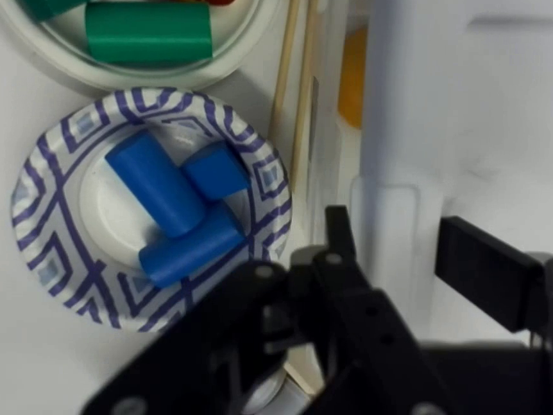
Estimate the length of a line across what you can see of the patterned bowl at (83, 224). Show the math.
Real span: about 14.2 cm
Opposite edges: (33, 273), (257, 134)
Span in the image = sqrt((257 - 33)^2 + (273 - 134)^2) = 264 px
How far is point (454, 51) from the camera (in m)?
0.140
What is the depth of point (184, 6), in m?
0.240
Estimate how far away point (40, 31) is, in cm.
23.4
